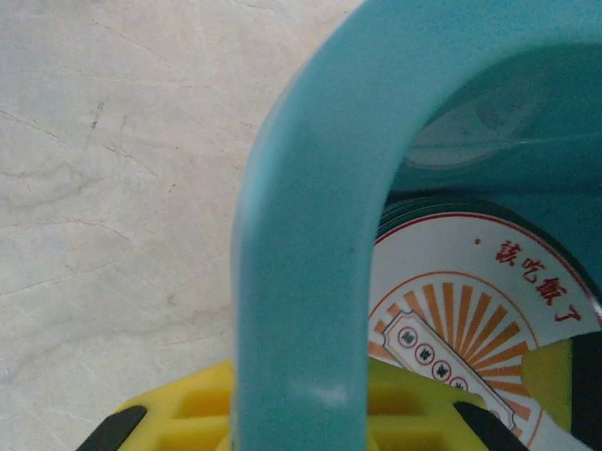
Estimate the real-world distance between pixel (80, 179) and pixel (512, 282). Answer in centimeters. 30.2 cm
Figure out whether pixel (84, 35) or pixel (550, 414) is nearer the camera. pixel (550, 414)
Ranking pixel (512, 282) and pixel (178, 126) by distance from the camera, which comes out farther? pixel (178, 126)
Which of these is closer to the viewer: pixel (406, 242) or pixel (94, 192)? pixel (406, 242)
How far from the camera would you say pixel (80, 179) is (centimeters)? 27.9 cm
